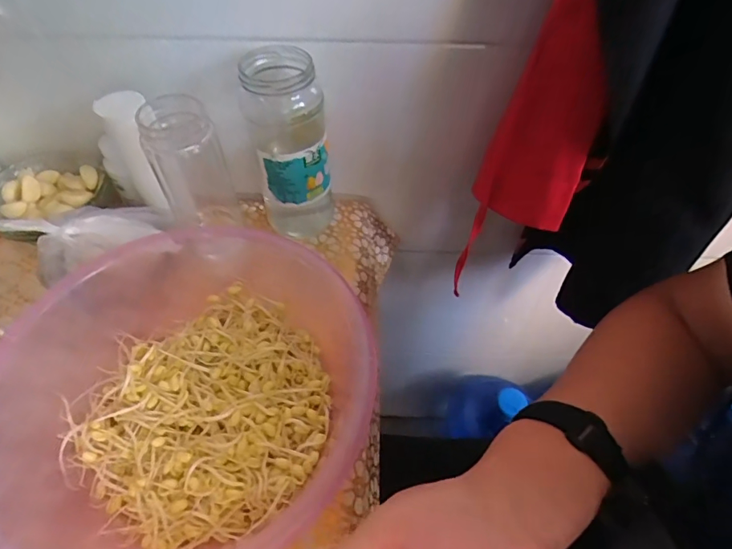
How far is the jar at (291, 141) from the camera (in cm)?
48.5
